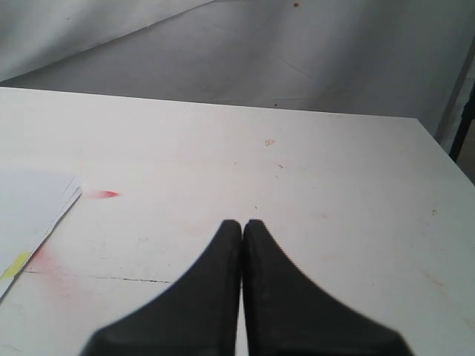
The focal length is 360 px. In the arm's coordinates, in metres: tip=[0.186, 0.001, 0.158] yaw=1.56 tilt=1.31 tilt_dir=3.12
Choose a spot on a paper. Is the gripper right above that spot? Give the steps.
Paper: at (35, 198)
Spot straight below the gripper: below the picture
Gap right in the picture ≈ -0.214 m
Gap up in the picture ≈ 0.236 m
Picture right, in the arm's axes = (cos(yaw), sin(yaw)) = (cos(1.56), sin(1.56)) = (0.011, 1.000)
Picture up, in the arm's axes = (-sin(yaw), cos(yaw)) = (-1.000, 0.011)
Move = gap right × picture right + gap up × picture up = -0.214 × (0.011, 1.000) + 0.236 × (-1.000, 0.011) = (-0.238, -0.211) m
Target = tip + move = (0.186, 0.001) + (-0.238, -0.211) = (-0.052, -0.210) m
Distance to move = √((-0.238)² + (-0.211)²) = 0.318 m
Lined up (within 0.02 m)? 0.318 ≥ 0.02, so no
